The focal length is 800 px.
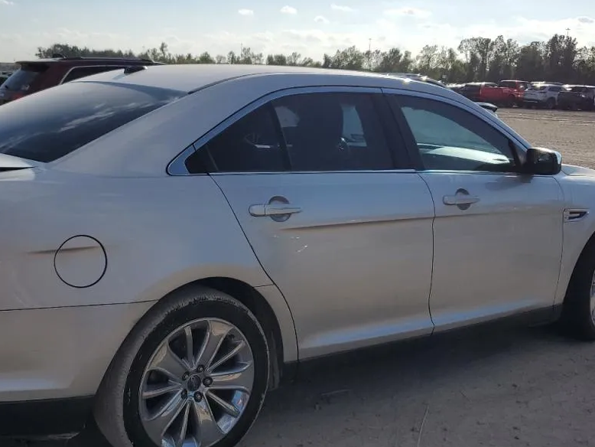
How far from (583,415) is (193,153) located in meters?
2.47

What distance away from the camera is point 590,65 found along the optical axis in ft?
270

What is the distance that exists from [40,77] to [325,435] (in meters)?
10.6

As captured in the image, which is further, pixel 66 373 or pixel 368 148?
pixel 368 148

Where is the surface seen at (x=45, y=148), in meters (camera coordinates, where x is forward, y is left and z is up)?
(3.18, 1.02, 0.30)

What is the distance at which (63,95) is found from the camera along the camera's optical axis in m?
3.85

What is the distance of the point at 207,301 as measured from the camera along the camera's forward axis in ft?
10.5

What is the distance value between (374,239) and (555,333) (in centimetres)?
229

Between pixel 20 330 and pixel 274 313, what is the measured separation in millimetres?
1175

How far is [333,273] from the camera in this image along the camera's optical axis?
3683 mm

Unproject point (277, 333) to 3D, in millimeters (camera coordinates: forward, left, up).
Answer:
(3574, 88, -491)

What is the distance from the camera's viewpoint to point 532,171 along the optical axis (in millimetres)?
4800

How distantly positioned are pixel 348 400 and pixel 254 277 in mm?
1201

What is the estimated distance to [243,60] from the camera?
165ft

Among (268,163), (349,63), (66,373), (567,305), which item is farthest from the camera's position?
(349,63)

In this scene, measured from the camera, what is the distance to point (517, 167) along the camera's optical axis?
477cm

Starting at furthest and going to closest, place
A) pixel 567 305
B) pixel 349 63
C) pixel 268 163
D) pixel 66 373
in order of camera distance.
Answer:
pixel 349 63
pixel 567 305
pixel 268 163
pixel 66 373

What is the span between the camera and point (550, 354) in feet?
16.9

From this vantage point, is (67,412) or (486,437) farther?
(486,437)

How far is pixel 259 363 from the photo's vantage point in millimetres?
3458

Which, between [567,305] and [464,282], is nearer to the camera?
[464,282]

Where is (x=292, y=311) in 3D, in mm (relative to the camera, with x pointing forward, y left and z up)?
(3565, 23, -390)

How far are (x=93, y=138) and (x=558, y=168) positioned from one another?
9.75 feet
